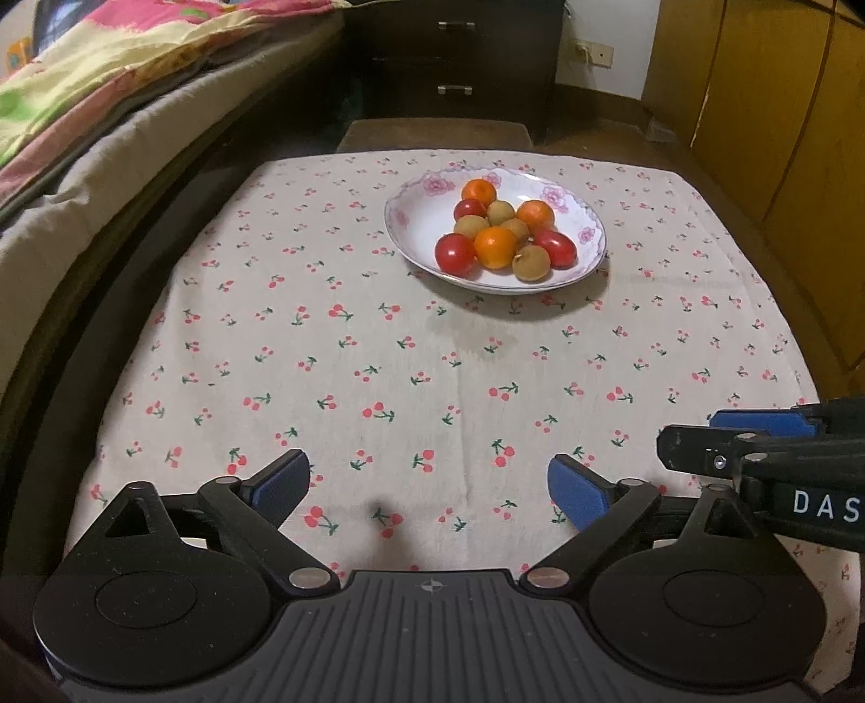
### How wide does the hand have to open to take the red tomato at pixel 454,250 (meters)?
0.030

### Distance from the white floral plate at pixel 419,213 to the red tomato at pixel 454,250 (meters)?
0.082

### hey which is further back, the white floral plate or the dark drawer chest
dark drawer chest

